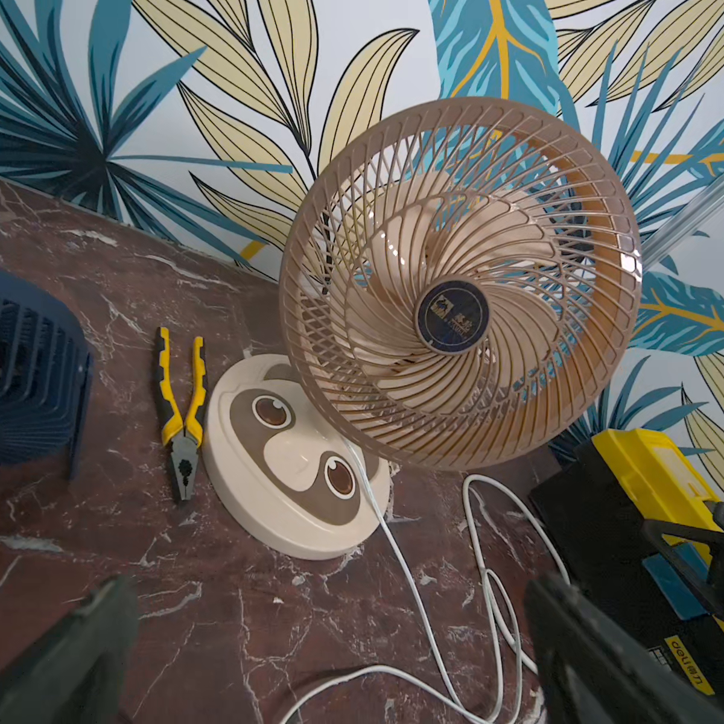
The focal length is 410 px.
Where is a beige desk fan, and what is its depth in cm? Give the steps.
Location: (461, 280)
Endpoints: (330, 557), (541, 112)
Apparent span = sqrt((541 - 330)**2 + (557 - 112)**2) = 492 px
True span ~ 35.6 cm
Depth = focal length * true span / apparent span = 410 * 35.6 / 492 = 29.7 cm
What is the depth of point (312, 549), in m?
0.357
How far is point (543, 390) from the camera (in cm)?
29.1
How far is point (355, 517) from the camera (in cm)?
39.9
